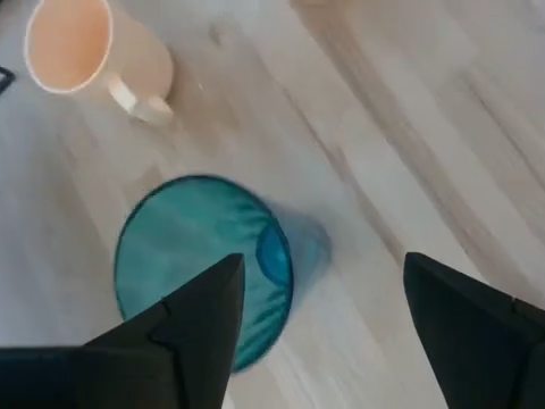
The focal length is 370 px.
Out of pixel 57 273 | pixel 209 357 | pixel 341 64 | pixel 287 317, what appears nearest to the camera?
pixel 209 357

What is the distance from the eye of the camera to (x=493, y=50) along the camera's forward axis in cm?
26.7

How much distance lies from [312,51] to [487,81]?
0.463ft

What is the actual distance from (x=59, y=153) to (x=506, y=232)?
432 mm

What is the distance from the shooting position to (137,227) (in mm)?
178

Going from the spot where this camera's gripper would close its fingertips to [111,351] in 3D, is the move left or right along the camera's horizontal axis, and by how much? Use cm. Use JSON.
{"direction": "left", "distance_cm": 3.4}

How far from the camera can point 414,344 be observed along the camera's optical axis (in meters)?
0.275

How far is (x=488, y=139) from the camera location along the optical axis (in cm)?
26.5

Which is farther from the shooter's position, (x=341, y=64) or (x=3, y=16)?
(x=3, y=16)

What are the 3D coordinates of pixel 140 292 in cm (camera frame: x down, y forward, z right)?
(4.3, 18.2, -6.4)

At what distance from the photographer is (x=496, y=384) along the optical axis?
6.4 cm

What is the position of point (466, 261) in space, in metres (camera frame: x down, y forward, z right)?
(0.043, 0.266, 0.145)

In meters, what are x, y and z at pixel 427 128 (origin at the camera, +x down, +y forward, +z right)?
(-0.059, 0.280, 0.121)

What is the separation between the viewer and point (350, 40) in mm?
305

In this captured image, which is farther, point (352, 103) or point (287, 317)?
point (352, 103)

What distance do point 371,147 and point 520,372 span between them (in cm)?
25.0

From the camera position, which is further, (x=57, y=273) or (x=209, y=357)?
(x=57, y=273)

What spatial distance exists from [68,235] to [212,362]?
0.377m

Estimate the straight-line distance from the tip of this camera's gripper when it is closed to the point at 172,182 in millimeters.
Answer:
93

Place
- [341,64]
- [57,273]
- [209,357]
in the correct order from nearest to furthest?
1. [209,357]
2. [341,64]
3. [57,273]

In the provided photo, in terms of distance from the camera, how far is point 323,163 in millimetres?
307

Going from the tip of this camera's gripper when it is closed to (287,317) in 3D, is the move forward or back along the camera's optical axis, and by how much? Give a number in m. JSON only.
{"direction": "forward", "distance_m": 0.044}

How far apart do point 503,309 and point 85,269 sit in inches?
15.70

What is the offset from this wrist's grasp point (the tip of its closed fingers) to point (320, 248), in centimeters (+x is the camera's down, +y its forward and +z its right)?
(1.6, 19.5, 2.4)

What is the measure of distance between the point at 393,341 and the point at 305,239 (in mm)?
106

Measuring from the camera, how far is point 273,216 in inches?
6.07

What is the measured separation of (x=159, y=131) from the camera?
0.364 metres
